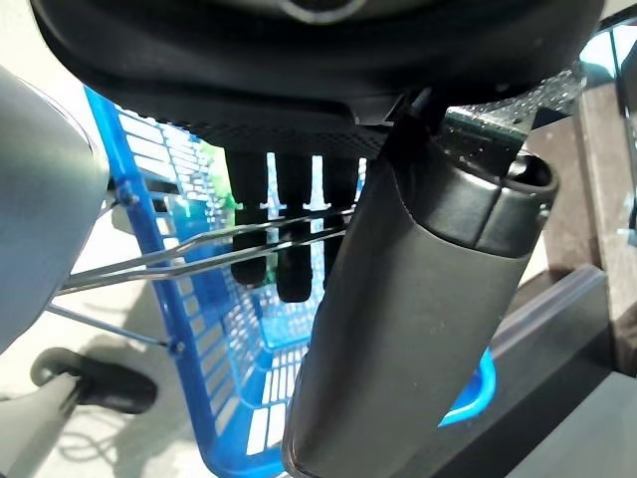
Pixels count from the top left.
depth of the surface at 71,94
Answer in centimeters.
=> around 51.5cm
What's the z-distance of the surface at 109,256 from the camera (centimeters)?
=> around 54.7cm
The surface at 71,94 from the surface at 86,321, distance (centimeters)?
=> around 36.6cm
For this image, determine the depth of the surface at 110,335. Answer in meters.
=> around 0.546m
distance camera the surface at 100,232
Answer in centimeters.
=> around 54.2cm
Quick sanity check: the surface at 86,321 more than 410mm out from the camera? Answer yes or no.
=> yes
